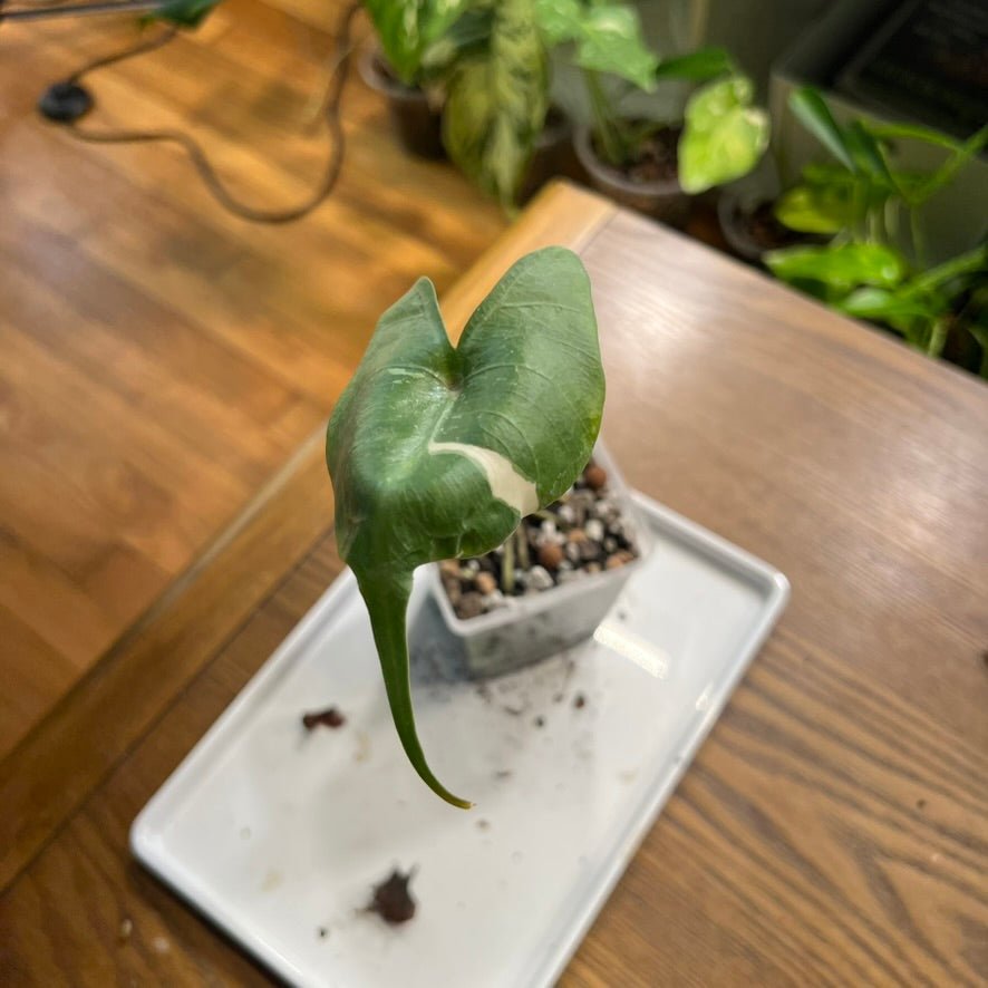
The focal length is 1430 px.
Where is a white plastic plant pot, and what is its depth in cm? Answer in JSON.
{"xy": [536, 609], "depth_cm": 42.5}
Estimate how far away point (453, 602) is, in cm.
42.9
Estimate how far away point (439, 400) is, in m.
0.350
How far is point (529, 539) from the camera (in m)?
0.438
